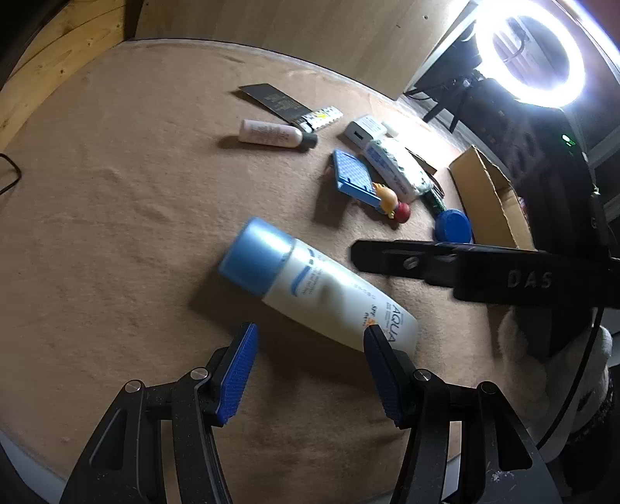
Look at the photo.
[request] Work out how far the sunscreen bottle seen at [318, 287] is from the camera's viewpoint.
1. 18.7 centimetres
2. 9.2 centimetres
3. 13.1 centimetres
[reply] 3.
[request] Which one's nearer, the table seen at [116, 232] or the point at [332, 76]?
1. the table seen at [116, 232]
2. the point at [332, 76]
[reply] 1.
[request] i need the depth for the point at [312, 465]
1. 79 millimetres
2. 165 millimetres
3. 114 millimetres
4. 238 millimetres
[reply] 3.
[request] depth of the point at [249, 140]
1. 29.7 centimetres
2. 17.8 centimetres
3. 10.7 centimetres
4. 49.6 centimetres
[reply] 2.
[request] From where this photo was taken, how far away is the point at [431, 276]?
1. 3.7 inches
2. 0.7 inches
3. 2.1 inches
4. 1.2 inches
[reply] 1.
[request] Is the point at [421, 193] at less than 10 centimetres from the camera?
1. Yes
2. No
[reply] 2.
